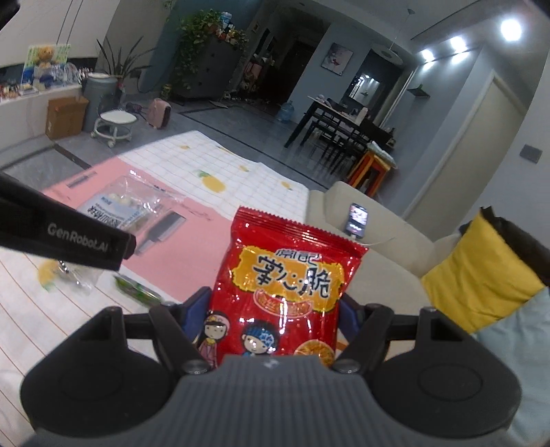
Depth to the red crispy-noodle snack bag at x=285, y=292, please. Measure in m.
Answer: 0.13
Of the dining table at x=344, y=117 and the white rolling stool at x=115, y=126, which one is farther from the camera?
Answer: dining table
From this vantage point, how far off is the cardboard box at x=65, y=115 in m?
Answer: 1.13
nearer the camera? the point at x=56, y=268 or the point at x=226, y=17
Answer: point at x=56, y=268
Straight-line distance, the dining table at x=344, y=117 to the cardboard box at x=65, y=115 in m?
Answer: 2.92
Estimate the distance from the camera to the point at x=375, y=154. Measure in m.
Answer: 2.45
